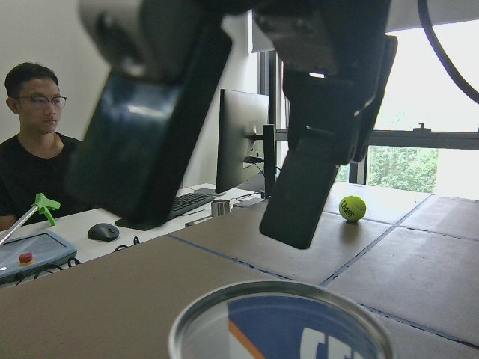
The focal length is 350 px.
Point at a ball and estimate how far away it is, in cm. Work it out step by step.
Location: (352, 205)
Opposite edges: (342, 198), (362, 217)
Size in pixels = √((362 - 342)² + (217 - 198)²) = 28 px
Actual size ≈ 6.6 cm
Distance = focal length × actual size / size in pixels = 350 × 6.6 / 28 = 82.5 cm
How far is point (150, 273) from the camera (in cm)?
63.1
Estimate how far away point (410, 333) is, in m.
0.448
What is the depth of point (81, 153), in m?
0.151
